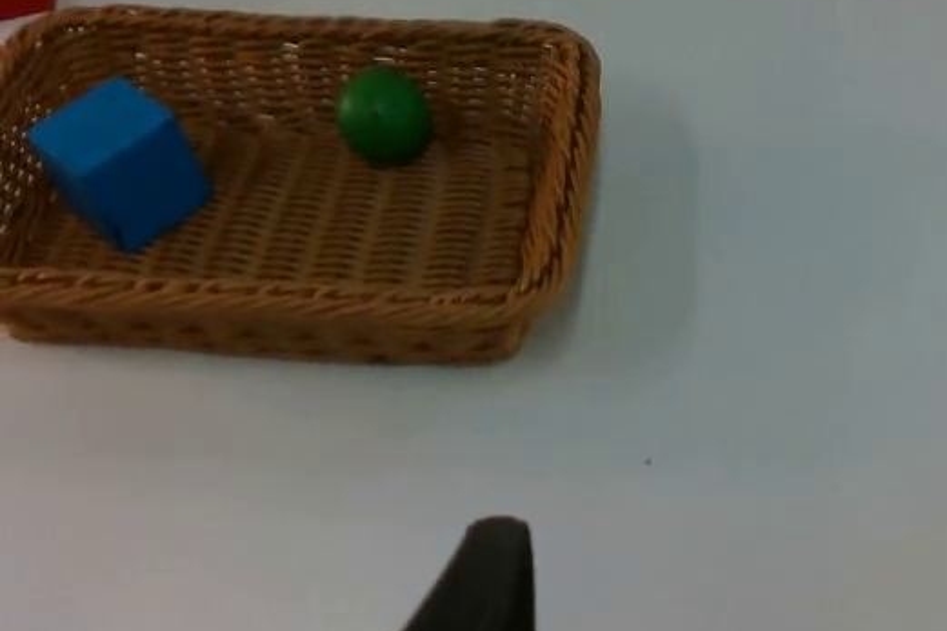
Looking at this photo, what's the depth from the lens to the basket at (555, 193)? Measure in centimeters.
45.3cm
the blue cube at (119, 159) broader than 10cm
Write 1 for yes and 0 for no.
0
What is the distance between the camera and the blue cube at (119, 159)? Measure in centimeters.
48.2cm
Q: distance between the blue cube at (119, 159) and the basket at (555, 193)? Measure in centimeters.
19.1cm
